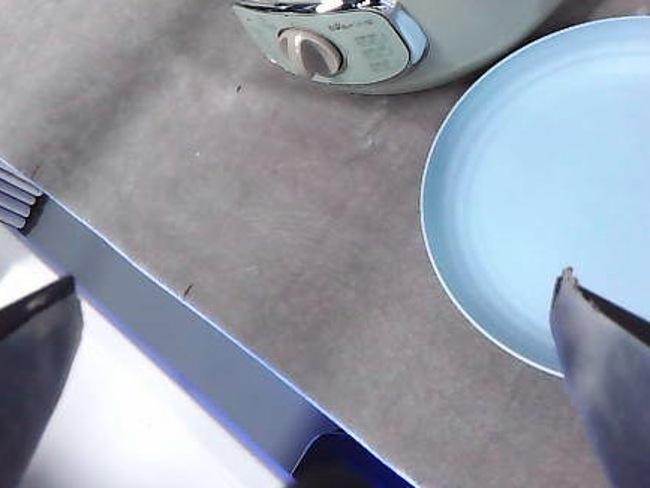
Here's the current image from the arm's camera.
The plate seen at (614, 151) is where the knob has to end up. Which way does it move, left or right?
Answer:
Right.
Is the knob over 2 centimetres across? Reply YES or NO.
Answer:
YES.
With respect to the plate seen at (614, 151), does the knob appear down or up in the frame?
Answer:
Up.
